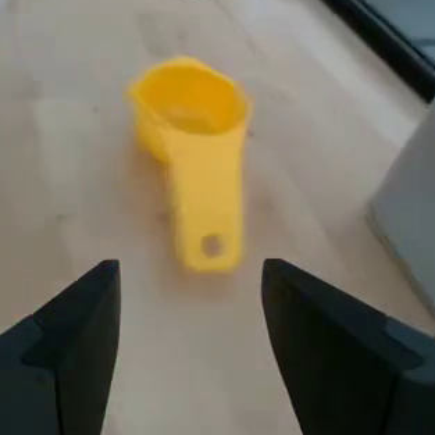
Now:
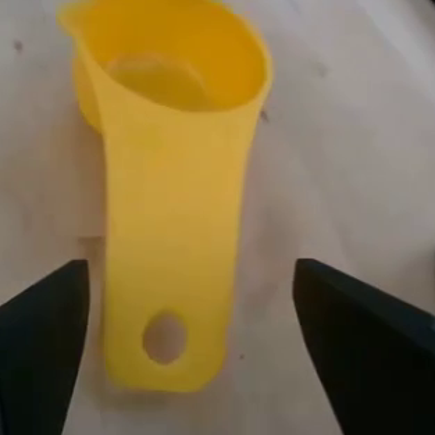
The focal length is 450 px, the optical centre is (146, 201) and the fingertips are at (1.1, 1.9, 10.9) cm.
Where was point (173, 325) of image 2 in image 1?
[215, 238]
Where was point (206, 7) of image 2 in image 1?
[208, 76]
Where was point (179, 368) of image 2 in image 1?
[221, 259]
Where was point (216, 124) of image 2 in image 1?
[220, 140]
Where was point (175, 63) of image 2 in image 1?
[194, 109]
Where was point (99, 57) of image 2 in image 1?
[157, 112]
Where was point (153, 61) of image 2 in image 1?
[182, 110]
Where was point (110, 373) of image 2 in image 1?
[185, 263]
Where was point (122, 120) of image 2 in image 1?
[175, 145]
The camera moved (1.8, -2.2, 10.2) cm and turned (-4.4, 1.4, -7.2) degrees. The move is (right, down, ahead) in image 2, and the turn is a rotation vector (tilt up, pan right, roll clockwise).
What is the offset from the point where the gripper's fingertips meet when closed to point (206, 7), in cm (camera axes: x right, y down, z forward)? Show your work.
In image 1: (208, 76)
Lens distortion: small
With the camera's turn undone = (208, 76) rotated by (4.4, -1.4, 7.2) degrees = (216, 47)
Parallax in y = 47 - 7 = 40 px
Pixels from centre = 47 - 201 = -154 px
Depth = (focal length · move down - pixels from centre · move ahead) / parallax = (450 · (-2.2) - (-154) · 10.2) / 40 = (-990 - (-1570.8)) / 40 = 580.8 / 40 = 14.5 cm
Right of the camera = (x - centre x) · depth / focal length = (206 - 146) · 14.5 / 450 = 1.9 cm
Down from the camera = (y - centre y) · depth / focal length = (7 - 201) · 14.5 / 450 = -6.3 cm
From the fingertips = (right, down, depth) - fingertips = (1.9, -6.3, 14.5) - (1.1, 1.9, 10.9) = (0.8, -8.2, 3.6) cm
Would closing now pinch that exact spot? no
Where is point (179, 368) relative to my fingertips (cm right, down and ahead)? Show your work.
In image 1: (221, 259)
Lens distortion: small
With the camera's turn undone = (221, 259) rotated by (4.4, -1.4, 7.2) degrees = (204, 232)
Parallax in y = 232 - 368 = -136 px
Pixels from centre = 232 - 201 = 31 px
Depth = (focal length · move down - pixels from centre · move ahead) / parallax = (450 · (-2.2) - 31 · 10.2) / (-136) = (-990 - 316.2) / (-136) = -1306.2 / (-136) = 9.6 cm
Right of the camera = (x - centre x) · depth / focal length = (179 - 146) · 9.6 / 450 = 0.7 cm
Down from the camera = (y - centre y) · depth / focal length = (368 - 201) · 9.6 / 450 = 3.6 cm
From the fingertips = (right, down, depth) - fingertips = (0.7, 3.6, 9.6) - (1.1, 1.9, 10.9) = (-0.4, 1.7, -1.3) cm
Would closing now pinch that exact spot? maybe
